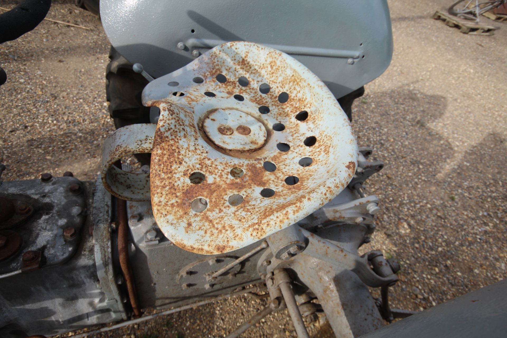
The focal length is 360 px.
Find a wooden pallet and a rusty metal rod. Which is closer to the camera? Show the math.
Wooden pallet: at (465, 24), depth ≈ 400.3 cm
Rusty metal rod: at (125, 255), depth ≈ 98.7 cm
Comparison: 98.7 < 400.3
Closer: rusty metal rod
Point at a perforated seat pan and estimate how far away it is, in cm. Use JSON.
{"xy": [241, 154], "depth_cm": 86.4}
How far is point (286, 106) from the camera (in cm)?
98.4
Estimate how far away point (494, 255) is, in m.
1.823
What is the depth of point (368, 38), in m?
1.219
